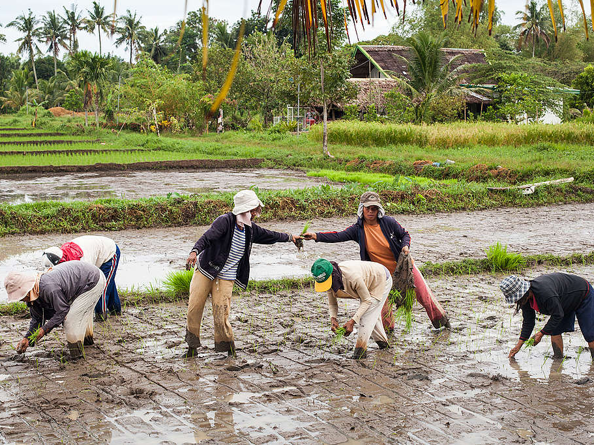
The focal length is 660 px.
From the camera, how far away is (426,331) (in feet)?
20.6

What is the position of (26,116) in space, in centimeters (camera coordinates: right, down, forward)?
(-1898, -741, 4650)

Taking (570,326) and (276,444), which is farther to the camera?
(570,326)

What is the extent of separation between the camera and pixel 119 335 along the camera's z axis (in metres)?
6.09

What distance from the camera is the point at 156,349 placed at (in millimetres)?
5695

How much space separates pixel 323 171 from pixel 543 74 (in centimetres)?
2172

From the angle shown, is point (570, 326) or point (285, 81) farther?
point (285, 81)

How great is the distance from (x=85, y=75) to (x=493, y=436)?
3467cm

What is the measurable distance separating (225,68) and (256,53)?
321cm

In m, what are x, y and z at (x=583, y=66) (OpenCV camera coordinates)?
(15.73, -8.57, 36.63)

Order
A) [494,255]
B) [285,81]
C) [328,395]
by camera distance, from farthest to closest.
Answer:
1. [285,81]
2. [494,255]
3. [328,395]

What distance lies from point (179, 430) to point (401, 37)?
151 feet

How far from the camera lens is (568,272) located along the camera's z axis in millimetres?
8695

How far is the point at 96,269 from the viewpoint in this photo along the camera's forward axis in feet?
18.1

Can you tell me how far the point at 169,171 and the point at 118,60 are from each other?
1431 inches

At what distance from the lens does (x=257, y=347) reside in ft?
19.0

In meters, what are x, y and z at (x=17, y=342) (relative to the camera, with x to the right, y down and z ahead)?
(-2.50, 1.07, 5.93)

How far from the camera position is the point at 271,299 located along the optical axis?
7526 mm

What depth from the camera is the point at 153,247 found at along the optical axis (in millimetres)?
10376

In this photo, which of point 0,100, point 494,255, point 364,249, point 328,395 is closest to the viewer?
point 328,395

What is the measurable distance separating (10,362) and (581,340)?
16.2 ft

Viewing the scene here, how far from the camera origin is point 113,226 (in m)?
11.7
